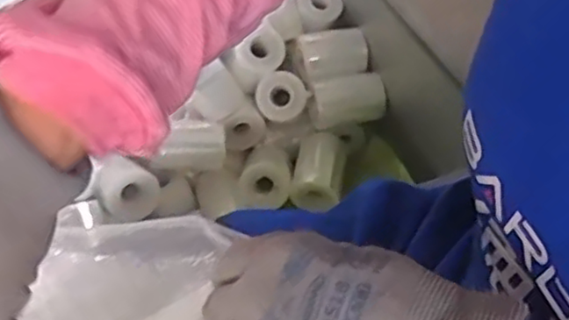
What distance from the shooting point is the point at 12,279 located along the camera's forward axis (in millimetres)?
277

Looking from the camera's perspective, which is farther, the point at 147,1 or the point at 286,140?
the point at 286,140

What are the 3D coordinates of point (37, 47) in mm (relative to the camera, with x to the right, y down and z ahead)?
(-93, -42, 264)

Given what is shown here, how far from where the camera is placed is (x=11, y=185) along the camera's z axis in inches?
10.40

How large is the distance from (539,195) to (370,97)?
75.4 cm

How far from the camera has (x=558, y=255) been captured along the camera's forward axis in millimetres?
218

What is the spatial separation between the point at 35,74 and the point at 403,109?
0.706m

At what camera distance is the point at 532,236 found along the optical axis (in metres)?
0.232

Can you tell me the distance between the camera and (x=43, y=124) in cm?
26.8

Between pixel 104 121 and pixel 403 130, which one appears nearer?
pixel 104 121

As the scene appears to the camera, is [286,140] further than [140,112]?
Yes

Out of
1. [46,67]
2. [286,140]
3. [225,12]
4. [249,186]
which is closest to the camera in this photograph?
[46,67]

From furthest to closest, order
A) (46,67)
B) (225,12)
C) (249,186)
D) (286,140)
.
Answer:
(286,140), (249,186), (225,12), (46,67)

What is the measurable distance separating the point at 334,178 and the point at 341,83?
139 mm

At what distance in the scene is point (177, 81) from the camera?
31.1cm

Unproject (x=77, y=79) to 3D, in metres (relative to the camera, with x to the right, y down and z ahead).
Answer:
(-0.080, -0.031, 0.269)

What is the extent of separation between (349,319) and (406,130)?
73.6cm

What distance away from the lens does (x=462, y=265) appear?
40.0cm

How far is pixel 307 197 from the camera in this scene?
3.069 feet

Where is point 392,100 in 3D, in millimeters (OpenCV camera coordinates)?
(155, -85, 944)

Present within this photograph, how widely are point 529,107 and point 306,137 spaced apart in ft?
2.676

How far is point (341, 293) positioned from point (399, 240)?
218 millimetres

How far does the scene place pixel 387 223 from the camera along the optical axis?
43.4 centimetres
